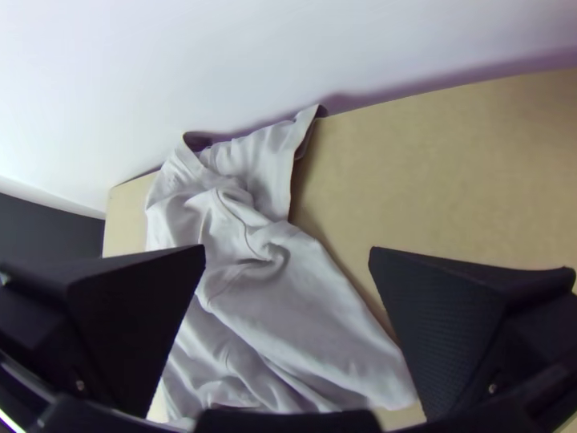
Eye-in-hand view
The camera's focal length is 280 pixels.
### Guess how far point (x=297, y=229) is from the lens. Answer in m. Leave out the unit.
0.253

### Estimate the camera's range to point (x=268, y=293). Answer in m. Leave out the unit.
0.255

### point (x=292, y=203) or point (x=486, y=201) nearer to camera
point (x=486, y=201)

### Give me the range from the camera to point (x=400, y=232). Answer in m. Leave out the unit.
0.205

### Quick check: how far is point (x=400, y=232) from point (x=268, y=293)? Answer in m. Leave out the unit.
0.132

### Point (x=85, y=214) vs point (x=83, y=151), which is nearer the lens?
point (x=83, y=151)

